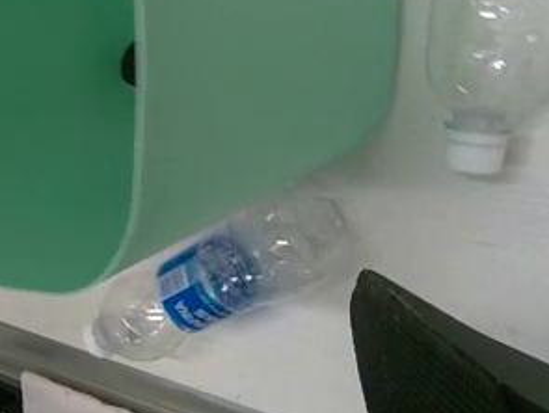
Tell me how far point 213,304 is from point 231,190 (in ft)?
0.654

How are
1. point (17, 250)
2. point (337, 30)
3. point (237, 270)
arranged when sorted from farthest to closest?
point (237, 270)
point (337, 30)
point (17, 250)

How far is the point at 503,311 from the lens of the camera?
0.447 m

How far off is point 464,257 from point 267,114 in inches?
7.98

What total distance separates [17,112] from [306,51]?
18.1 centimetres

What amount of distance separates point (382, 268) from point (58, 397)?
348mm

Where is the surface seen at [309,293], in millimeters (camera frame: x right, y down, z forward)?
(22, 59, 508)

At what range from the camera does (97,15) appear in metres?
0.465

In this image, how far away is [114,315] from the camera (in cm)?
53.3

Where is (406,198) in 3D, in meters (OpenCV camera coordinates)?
(0.078, -0.005, 0.459)

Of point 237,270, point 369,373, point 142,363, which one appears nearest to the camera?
point 369,373

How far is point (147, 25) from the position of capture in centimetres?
21.3

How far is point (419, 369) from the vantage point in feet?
0.370

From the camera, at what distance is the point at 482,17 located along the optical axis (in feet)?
1.208

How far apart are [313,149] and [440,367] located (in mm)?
260

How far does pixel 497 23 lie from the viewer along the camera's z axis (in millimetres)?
368

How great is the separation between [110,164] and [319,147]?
0.127 metres

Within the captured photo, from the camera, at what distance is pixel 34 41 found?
41.9 cm

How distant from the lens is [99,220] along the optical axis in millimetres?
342

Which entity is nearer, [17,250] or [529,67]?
[17,250]

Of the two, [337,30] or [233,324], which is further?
[233,324]

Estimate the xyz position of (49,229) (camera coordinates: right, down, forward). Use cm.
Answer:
(-10.4, 1.1, 32.6)

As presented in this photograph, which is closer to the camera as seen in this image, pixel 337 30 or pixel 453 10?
pixel 337 30
